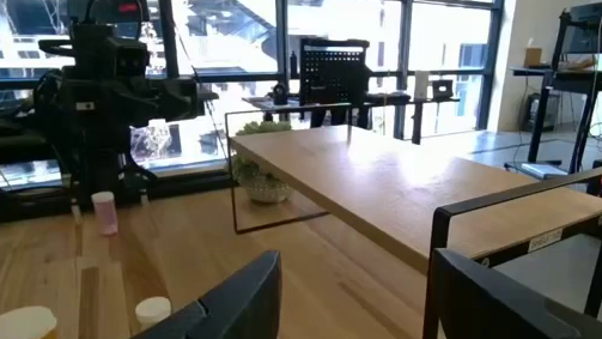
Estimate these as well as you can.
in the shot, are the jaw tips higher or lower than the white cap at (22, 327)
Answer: Higher.
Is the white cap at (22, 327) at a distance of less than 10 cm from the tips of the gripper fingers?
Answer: Nope.
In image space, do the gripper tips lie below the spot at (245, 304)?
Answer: Nope.
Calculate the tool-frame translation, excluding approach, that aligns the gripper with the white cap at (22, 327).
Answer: Left by 23.5 cm; down by 13.2 cm.
